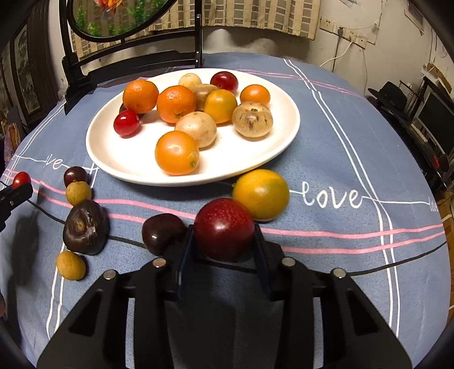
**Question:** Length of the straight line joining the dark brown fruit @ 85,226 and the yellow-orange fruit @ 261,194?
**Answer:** About 136 millimetres

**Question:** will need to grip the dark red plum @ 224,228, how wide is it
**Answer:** About 37 millimetres

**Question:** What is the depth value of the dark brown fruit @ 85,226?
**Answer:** About 101 millimetres

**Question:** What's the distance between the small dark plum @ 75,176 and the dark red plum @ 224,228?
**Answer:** About 161 millimetres

